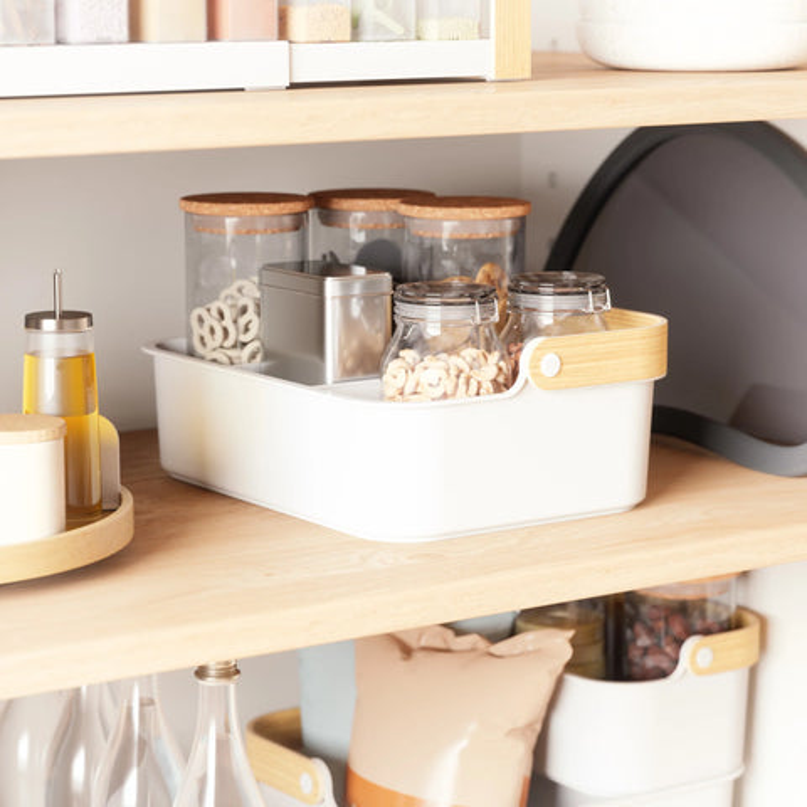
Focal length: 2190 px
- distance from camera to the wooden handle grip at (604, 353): 168 cm.
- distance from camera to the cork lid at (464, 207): 178 cm.
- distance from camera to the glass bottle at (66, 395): 161 cm.
